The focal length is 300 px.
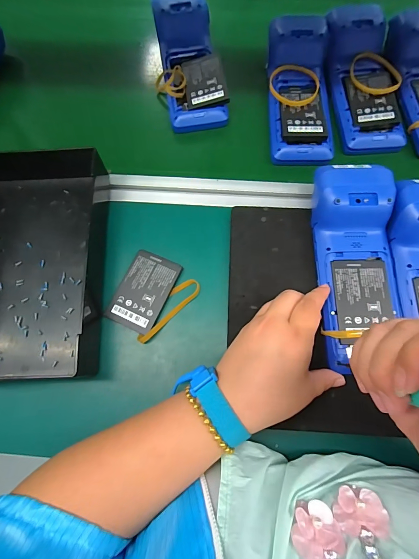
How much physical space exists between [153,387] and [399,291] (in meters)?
0.29

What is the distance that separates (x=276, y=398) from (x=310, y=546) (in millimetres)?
93

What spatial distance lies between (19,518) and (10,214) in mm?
326

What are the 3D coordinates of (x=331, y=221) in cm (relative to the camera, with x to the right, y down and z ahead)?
(13.3, -6.4, 32.4)

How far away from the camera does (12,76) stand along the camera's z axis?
20.25 inches

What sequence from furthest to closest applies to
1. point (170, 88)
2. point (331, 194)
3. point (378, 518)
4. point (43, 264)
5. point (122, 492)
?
point (170, 88) → point (43, 264) → point (331, 194) → point (122, 492) → point (378, 518)

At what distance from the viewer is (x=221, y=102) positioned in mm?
410

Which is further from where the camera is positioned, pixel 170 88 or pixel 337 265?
pixel 170 88

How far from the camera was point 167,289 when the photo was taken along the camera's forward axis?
0.34m

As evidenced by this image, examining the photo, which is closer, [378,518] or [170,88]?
[378,518]

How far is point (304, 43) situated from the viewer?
1.342 feet

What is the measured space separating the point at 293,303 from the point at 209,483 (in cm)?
17.0

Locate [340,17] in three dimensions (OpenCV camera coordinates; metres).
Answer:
(0.184, -0.367, 0.415)

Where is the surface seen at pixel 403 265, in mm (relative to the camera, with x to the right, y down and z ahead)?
(212, -15, 322)

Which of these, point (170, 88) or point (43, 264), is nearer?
point (43, 264)

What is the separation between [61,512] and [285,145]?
447mm

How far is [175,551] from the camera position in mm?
199

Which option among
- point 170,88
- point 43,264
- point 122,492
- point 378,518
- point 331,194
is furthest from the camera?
point 170,88

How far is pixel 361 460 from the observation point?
0.27 metres

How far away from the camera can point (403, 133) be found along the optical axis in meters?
0.39

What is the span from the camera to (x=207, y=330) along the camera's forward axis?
336 millimetres

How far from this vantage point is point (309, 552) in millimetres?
195

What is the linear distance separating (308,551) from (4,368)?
32.7 centimetres
